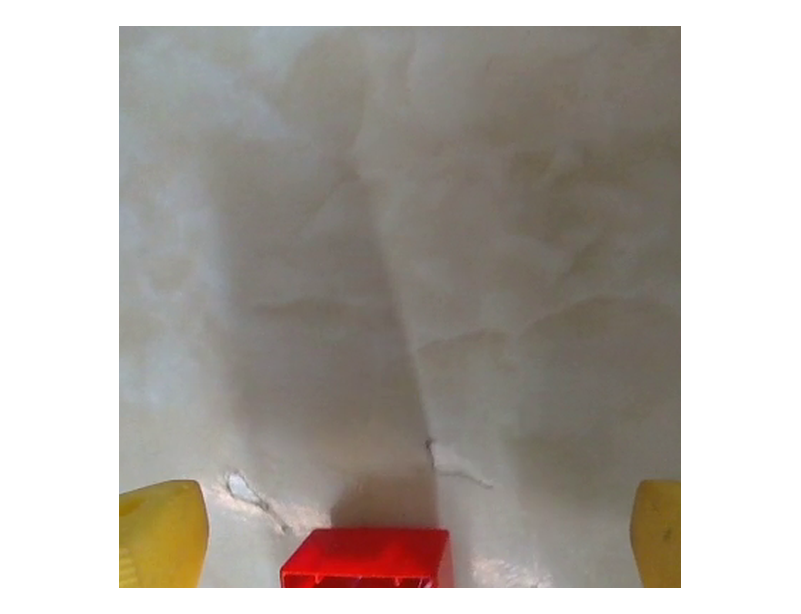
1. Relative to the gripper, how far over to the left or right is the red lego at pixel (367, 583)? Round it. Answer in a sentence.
The horizontal offset in the image from the tool tip to the red lego at pixel (367, 583) is 1 cm left.
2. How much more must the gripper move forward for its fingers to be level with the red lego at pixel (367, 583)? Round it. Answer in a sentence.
Ignoring sideways offset, the red lego at pixel (367, 583) is ahead of the fingertips along the gripper's axis by 1 cm.
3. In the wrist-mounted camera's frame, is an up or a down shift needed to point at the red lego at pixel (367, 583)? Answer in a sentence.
The gripper, to aim squarely at the red lego at pixel (367, 583), must move in the image down.
